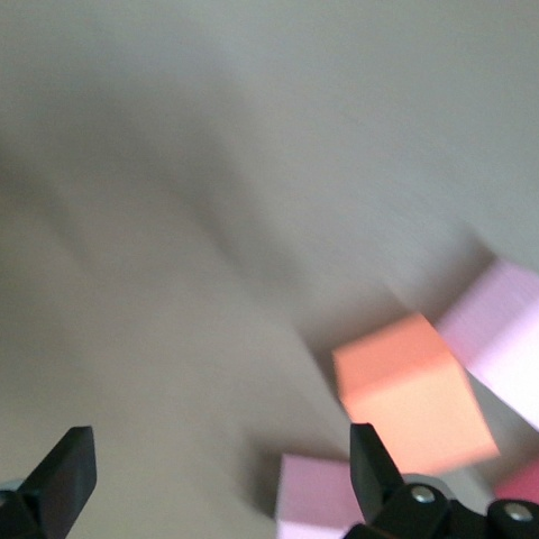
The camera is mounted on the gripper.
Supposing the image were spun a quarter turn four times, would the pink block at (x=530, y=347) lie to the left or right of the orange block at (x=412, y=392)?
Right

If tape were laid horizontally from the left edge of the picture, which would it reach using less tape, the pink block at (x=530, y=347) or the orange block at (x=412, y=392)?
The orange block

